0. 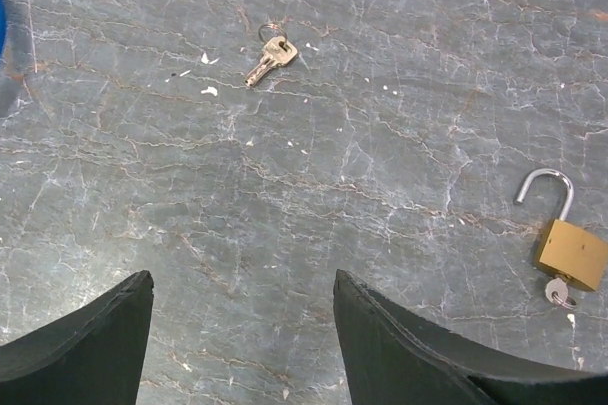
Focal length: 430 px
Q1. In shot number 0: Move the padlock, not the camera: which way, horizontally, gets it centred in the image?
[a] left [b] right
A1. [a]

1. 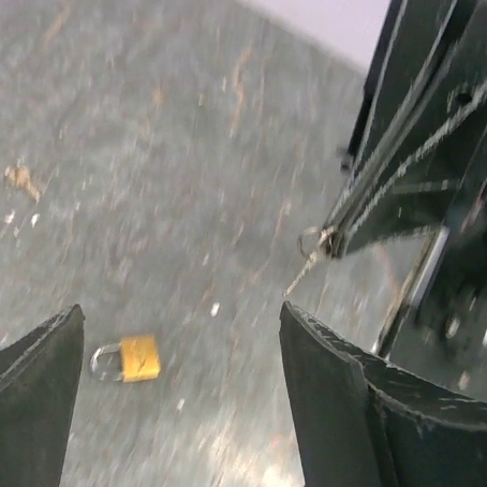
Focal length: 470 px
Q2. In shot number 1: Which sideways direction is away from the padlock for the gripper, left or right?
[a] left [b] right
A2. [b]

